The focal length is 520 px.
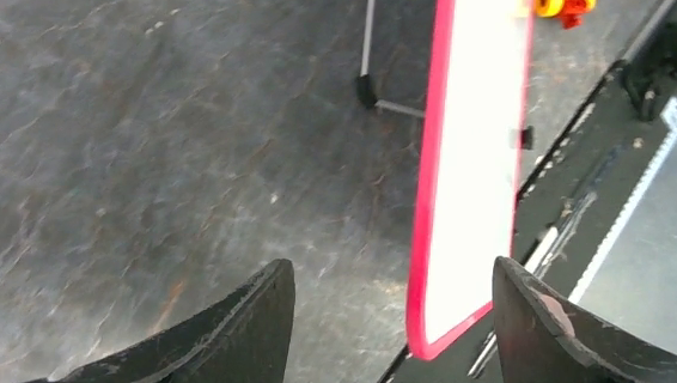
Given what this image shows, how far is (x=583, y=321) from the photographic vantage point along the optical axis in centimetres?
9.2

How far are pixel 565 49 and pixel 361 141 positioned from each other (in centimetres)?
25.5

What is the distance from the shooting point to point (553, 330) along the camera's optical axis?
8.7cm

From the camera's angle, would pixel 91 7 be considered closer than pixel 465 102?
No

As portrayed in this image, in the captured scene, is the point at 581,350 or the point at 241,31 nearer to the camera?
the point at 581,350

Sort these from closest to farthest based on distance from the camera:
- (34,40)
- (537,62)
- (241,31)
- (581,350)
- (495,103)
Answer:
(581,350)
(495,103)
(34,40)
(241,31)
(537,62)

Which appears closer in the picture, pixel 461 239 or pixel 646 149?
pixel 461 239

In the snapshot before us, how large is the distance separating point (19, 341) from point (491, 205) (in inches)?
10.94

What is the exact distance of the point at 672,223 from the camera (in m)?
0.57

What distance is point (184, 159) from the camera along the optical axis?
347 mm

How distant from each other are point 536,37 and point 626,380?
48.0 centimetres

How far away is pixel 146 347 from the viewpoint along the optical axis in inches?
3.62

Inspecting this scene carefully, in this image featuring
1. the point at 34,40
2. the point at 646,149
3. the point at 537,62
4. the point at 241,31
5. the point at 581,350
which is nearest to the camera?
the point at 581,350

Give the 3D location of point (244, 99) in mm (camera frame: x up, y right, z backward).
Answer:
(62, -62, -364)

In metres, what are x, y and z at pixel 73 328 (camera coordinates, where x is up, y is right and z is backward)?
(-0.080, -0.153, -0.318)

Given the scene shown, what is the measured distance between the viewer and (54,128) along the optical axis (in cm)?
31.8

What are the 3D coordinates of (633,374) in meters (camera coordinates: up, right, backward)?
(-0.025, 0.040, -0.066)

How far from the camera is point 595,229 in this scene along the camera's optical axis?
1.675 ft

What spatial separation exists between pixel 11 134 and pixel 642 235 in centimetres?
58.0

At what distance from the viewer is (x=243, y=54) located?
365 mm

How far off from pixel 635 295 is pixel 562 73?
259mm

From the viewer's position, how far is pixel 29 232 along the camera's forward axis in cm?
31.1

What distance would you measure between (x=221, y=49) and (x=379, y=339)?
242mm
